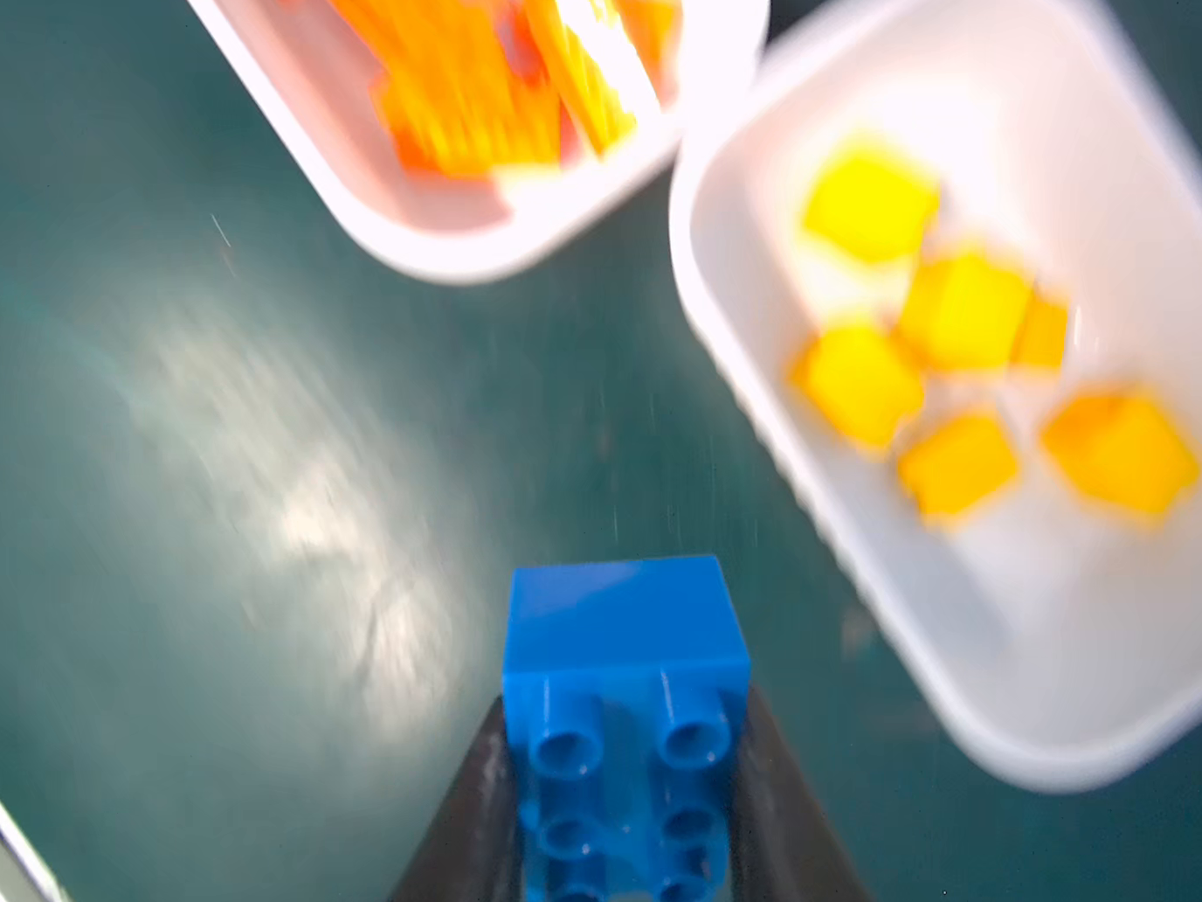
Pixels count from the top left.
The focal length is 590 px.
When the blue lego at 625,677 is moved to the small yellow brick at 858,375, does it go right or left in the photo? right
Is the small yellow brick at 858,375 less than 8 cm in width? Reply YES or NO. YES
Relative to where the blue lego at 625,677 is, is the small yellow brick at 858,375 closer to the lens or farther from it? farther
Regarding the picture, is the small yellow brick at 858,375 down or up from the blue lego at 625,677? up
